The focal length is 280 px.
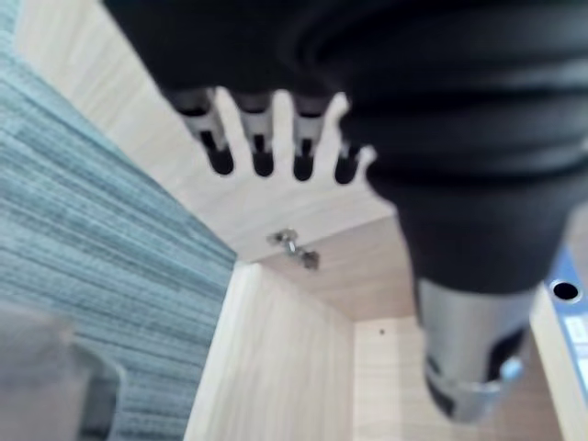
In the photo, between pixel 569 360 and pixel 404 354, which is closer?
pixel 569 360

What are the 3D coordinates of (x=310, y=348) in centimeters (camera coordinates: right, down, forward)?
(1.6, 23.8, 53.9)

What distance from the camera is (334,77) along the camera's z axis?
2.21 inches

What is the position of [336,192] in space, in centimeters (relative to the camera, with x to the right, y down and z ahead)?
(4.2, -4.1, 33.7)

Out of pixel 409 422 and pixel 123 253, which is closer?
pixel 123 253

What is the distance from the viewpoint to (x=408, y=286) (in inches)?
19.49

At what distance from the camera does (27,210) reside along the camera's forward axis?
0.333 meters

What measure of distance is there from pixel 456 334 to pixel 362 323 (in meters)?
0.641

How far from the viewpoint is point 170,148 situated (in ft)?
1.177

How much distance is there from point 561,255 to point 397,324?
1.117 ft

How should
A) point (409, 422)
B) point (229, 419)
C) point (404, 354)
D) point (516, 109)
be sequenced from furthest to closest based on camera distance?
point (404, 354) → point (409, 422) → point (229, 419) → point (516, 109)

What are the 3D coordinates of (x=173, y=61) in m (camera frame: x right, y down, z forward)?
(-0.032, -0.042, 0.070)

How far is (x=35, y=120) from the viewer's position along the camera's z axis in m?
0.365

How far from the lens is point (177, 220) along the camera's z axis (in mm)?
481

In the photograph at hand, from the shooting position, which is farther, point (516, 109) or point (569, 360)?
point (569, 360)

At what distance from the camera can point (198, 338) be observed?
45.1 cm

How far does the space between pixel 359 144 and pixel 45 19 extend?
1.321ft

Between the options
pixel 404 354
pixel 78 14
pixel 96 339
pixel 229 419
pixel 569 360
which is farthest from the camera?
pixel 404 354

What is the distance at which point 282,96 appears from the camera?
0.880 feet

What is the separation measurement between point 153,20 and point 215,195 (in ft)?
1.152

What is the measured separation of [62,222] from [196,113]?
37.0cm

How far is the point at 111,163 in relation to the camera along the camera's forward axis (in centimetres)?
42.4

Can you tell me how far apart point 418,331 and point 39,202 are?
0.670 metres
